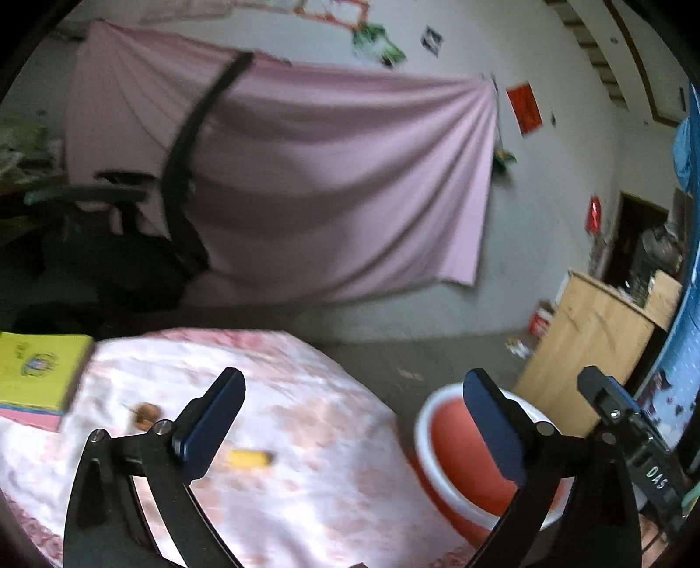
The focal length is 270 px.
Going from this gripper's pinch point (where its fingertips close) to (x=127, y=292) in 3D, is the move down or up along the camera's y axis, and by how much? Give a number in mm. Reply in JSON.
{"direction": "up", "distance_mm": 39}

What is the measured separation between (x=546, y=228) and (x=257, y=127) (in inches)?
79.29

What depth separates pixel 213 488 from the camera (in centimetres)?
14.5

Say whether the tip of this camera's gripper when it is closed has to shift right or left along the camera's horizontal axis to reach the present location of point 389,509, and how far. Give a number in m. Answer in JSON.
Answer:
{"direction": "right", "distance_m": 0.031}

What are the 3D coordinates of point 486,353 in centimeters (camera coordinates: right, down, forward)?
(87.6, 37.6, 155.8)

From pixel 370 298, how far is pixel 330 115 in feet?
2.715

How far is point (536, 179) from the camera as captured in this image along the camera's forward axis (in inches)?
54.43

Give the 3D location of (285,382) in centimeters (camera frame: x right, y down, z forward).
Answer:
(-6.9, 9.2, 26.7)

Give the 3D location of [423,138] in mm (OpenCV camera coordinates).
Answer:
(309, -670, 979)

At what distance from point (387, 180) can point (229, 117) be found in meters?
0.653

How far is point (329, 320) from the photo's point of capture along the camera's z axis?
1.245 metres

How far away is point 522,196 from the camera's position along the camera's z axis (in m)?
1.390

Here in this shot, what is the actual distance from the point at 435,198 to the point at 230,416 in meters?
1.202

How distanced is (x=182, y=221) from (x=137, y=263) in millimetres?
190

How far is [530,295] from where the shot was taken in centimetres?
187.0

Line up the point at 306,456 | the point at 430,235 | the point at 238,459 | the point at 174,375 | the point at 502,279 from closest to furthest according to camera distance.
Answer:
the point at 238,459 < the point at 306,456 < the point at 174,375 < the point at 430,235 < the point at 502,279

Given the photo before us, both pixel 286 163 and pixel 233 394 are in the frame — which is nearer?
pixel 233 394

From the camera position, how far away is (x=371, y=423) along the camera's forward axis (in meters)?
0.256

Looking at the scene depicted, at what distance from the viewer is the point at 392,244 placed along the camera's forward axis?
112.6 cm

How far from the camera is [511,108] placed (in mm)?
1088

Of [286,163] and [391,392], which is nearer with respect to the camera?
[286,163]

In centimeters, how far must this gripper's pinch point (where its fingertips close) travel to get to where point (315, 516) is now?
13.3

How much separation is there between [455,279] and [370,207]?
2.001ft

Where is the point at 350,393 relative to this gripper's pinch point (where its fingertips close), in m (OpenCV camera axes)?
(-0.001, 0.076, 0.161)

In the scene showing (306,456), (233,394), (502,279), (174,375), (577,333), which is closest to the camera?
(233,394)

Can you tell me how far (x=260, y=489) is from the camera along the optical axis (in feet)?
0.531
